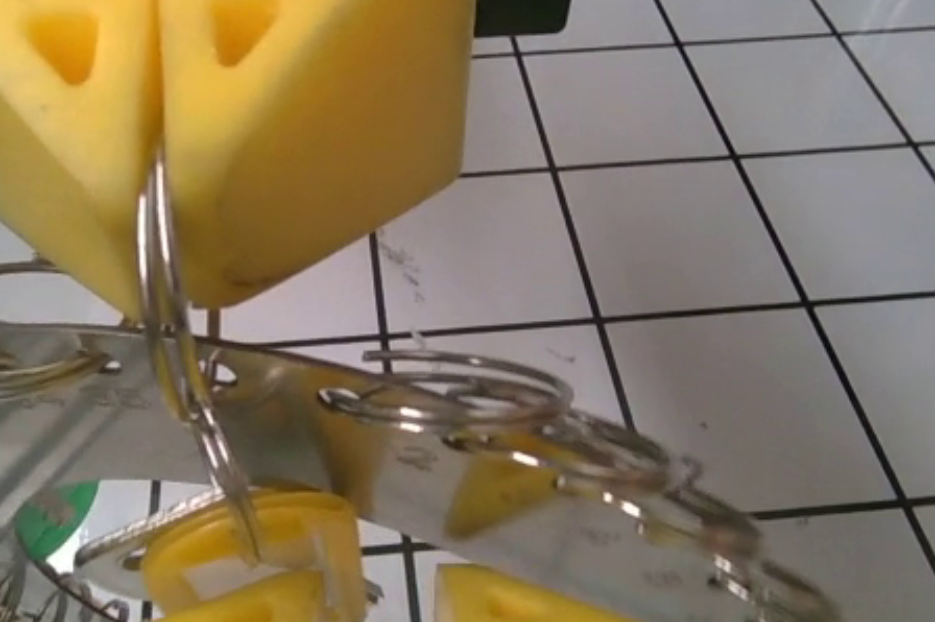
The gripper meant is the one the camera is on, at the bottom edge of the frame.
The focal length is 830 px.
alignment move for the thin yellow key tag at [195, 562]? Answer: You'd go 0.022 m to the left and 0.004 m up.
